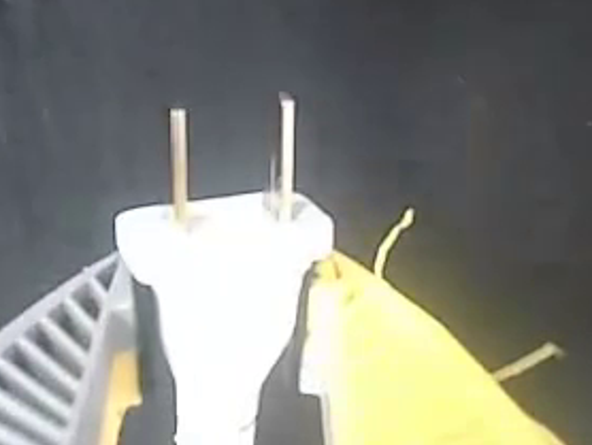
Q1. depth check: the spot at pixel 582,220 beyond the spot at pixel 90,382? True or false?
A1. true

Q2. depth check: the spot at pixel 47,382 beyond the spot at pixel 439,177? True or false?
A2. false

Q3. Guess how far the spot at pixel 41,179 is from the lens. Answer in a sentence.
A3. The camera is 0.168 meters from the spot at pixel 41,179.

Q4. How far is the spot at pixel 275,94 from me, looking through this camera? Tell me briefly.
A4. 0.164 meters from the camera.

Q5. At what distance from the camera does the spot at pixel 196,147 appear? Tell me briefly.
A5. Depth: 0.168 meters.

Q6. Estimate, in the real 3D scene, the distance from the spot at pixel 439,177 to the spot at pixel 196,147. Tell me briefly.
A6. ~0.043 meters

